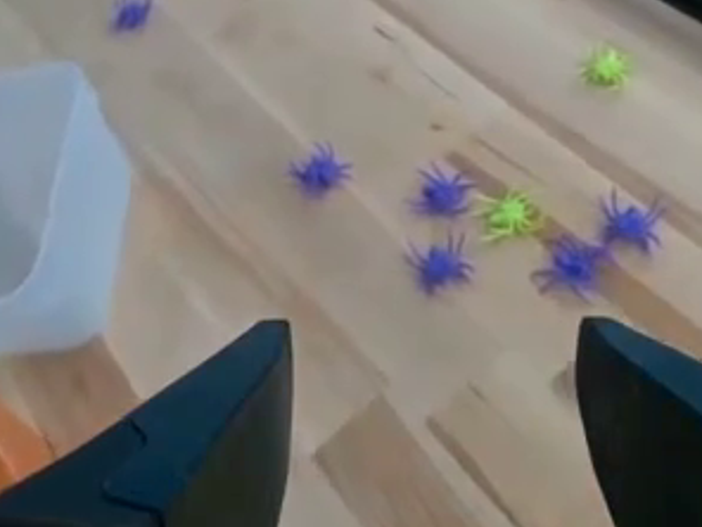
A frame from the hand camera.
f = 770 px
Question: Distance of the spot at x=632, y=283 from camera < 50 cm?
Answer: yes

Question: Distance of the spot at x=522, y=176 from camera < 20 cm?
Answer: no

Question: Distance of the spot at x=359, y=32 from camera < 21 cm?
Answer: no

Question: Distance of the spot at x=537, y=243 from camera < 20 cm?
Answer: no

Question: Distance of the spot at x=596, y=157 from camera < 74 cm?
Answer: yes

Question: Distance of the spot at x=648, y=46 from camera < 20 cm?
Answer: no

